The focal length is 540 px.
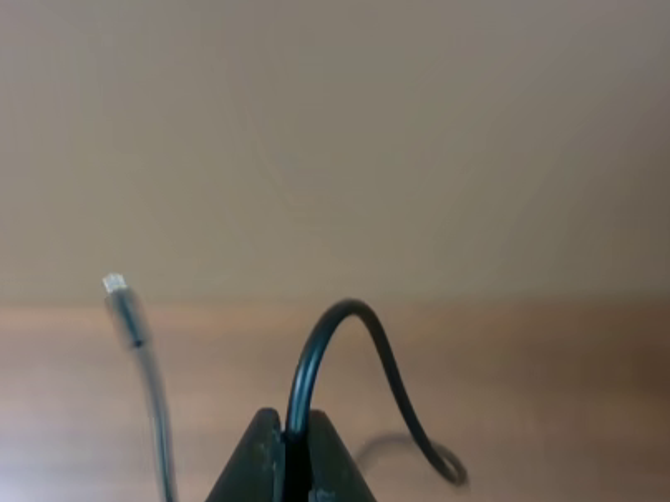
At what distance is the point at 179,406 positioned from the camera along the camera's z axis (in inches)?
23.21

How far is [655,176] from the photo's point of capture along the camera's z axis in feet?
1.904

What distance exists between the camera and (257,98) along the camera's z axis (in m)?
0.517

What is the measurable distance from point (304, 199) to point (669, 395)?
0.436 metres

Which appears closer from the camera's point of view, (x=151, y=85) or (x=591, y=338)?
(x=151, y=85)

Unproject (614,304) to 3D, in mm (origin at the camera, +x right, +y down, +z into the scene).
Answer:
(342, 65, 688)

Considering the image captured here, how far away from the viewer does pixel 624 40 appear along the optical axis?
490mm

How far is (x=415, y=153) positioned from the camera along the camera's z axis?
1.831 ft

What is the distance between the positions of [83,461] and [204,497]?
0.139 meters

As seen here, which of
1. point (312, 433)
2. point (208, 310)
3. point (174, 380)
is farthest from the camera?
point (208, 310)

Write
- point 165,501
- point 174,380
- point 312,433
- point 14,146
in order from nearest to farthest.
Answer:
point 312,433 → point 165,501 → point 14,146 → point 174,380

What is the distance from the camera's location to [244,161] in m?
0.561

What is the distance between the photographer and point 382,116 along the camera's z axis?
20.94 inches

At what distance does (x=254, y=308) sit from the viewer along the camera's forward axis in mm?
700

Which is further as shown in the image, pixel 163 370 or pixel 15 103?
pixel 163 370

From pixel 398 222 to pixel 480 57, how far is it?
19.6 cm

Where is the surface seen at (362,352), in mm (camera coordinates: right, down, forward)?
(31, 119, 644)

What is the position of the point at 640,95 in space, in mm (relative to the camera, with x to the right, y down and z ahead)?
(287, -147, 523)

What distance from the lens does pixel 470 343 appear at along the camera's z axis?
0.649 m

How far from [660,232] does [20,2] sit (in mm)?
699

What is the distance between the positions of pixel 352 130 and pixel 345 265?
0.587 ft

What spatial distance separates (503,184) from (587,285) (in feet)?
0.631

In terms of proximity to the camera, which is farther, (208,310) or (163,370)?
(208,310)
